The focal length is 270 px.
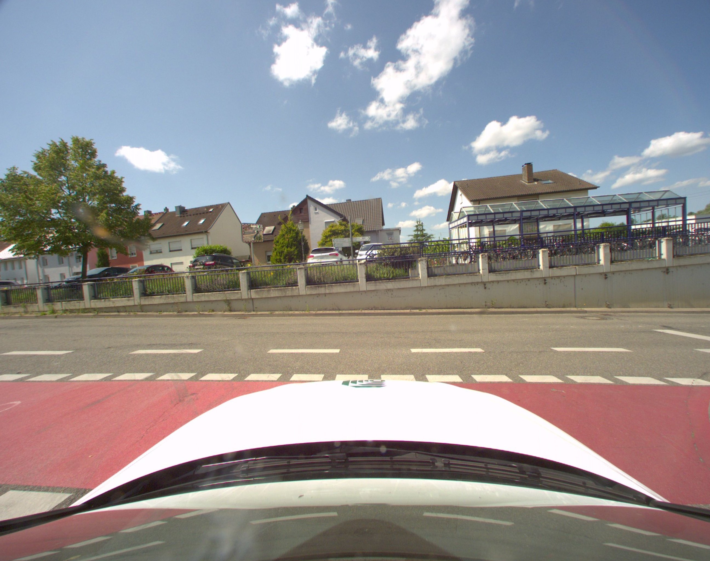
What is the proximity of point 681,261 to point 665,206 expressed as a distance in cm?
555

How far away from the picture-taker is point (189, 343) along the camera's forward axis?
6488 millimetres

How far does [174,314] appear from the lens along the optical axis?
11.4m

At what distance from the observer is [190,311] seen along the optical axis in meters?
11.8

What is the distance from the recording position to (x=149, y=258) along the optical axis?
38.0 m

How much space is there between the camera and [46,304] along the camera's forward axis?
12.6 metres

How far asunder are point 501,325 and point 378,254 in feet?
19.7

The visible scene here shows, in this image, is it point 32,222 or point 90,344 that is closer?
point 90,344

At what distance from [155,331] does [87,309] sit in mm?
7798

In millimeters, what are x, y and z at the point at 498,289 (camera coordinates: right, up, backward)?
(5866, -433, -11254)

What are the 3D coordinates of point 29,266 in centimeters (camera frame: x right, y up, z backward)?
(-5610, 216, -4515)

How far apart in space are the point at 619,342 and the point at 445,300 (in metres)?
5.64

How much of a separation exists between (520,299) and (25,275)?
72.2m

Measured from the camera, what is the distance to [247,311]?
11.5 m

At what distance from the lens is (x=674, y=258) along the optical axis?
11054 mm

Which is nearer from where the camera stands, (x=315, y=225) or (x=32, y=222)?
(x=32, y=222)

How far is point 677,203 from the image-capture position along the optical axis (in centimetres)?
1362

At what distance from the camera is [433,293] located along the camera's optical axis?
11.2 meters

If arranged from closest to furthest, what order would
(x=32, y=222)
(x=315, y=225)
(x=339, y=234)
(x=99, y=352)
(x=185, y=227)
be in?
(x=99, y=352) < (x=32, y=222) < (x=339, y=234) < (x=315, y=225) < (x=185, y=227)

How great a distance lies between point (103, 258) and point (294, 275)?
4209cm

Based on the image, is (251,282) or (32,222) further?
(32,222)

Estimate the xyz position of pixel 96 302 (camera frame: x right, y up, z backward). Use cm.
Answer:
(-1208, -105, -1220)

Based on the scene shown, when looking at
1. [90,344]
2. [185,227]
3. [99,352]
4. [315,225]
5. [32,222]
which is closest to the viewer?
[99,352]
